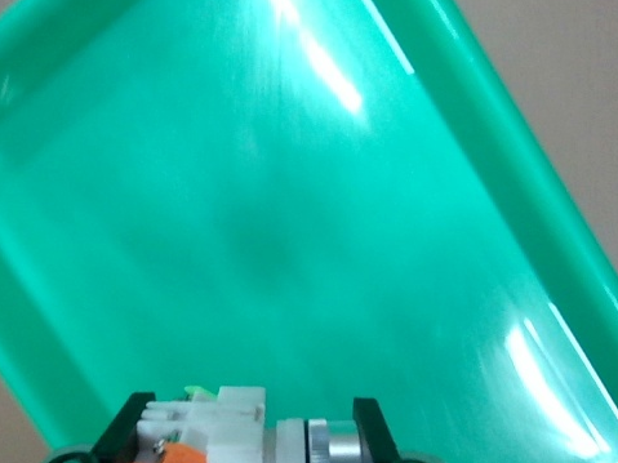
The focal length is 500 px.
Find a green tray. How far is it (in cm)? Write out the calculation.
Location: (231, 159)
Edges: (53, 445), (541, 153)
Span in pixels = sqrt((541 - 53)^2 + (445 - 153)^2) = 569 px
Physical span ≈ 24.8 cm
Distance = focal length * physical span / span in pixels = 500 * 24.8 / 569 = 21.8 cm
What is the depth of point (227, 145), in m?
0.223
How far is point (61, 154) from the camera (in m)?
0.239
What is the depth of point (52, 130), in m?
0.237
